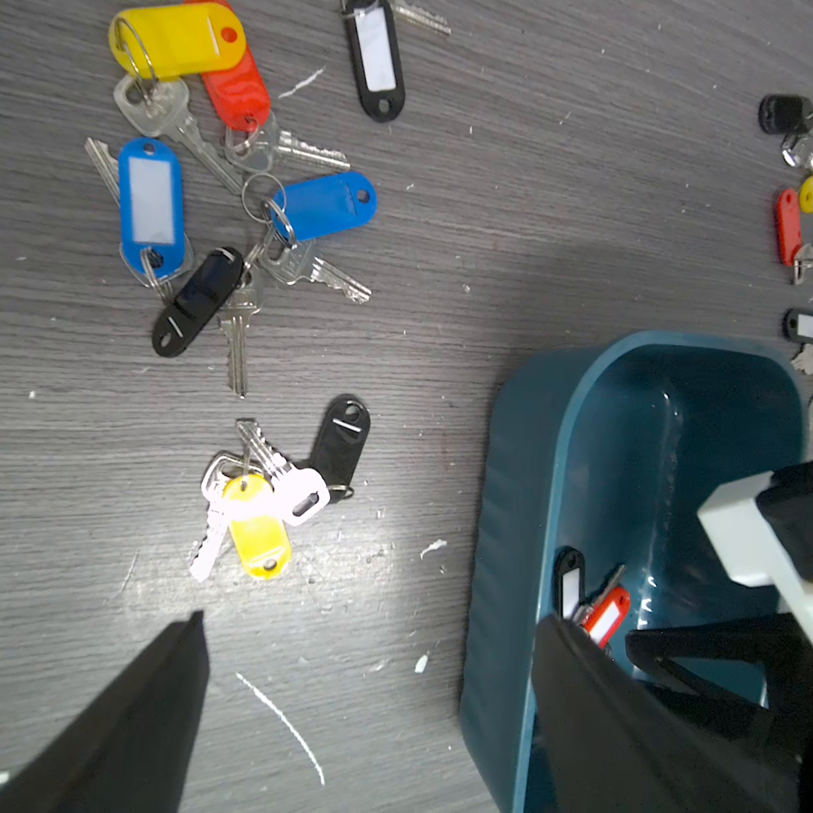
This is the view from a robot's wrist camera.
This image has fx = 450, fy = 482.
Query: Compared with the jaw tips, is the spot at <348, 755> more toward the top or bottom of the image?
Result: Bottom
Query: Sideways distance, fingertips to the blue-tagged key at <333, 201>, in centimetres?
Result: Left by 1.1 centimeters
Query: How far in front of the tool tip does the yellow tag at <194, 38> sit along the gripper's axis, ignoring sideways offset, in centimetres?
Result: 14.6 centimeters
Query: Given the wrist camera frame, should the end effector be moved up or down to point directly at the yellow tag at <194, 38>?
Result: Up
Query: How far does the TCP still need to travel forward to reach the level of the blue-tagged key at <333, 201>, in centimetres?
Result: 15.0 centimeters
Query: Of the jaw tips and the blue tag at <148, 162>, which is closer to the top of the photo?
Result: The blue tag at <148, 162>
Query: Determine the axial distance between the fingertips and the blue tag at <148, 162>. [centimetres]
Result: 13.0 centimeters
